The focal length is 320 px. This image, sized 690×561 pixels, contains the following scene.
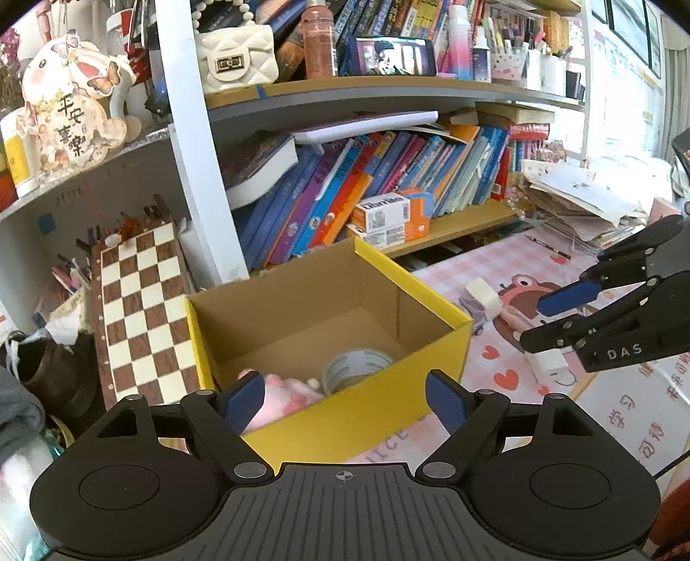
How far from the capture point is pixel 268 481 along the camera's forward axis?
0.187ft

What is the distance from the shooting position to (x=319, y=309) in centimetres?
45.5

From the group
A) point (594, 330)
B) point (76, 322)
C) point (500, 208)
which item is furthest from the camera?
point (500, 208)

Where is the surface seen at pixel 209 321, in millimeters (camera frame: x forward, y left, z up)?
(375, 169, -29)

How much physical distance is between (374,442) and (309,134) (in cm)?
35.8

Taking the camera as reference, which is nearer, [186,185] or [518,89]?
[186,185]

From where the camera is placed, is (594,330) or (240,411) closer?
(240,411)

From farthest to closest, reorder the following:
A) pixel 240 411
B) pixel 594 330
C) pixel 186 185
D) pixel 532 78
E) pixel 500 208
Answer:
pixel 500 208, pixel 532 78, pixel 186 185, pixel 594 330, pixel 240 411

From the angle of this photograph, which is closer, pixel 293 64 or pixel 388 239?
pixel 293 64

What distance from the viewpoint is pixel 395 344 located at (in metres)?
0.423

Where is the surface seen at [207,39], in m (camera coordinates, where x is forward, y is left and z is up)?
(0.258, 0.162, 0.301)

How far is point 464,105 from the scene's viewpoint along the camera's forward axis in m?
0.681

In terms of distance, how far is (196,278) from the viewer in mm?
465

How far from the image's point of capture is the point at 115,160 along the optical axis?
47.5 centimetres

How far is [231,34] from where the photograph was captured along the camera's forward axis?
26.7cm

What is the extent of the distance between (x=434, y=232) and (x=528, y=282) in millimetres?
199

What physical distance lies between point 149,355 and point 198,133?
0.262 m

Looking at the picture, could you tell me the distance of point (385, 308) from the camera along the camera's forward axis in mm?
422

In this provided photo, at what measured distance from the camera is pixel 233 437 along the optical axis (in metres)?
0.072

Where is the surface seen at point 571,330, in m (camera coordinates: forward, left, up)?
(0.158, -0.134, -0.020)

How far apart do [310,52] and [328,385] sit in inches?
16.37

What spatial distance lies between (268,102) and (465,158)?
0.410 meters

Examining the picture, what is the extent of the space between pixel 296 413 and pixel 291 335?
0.796ft
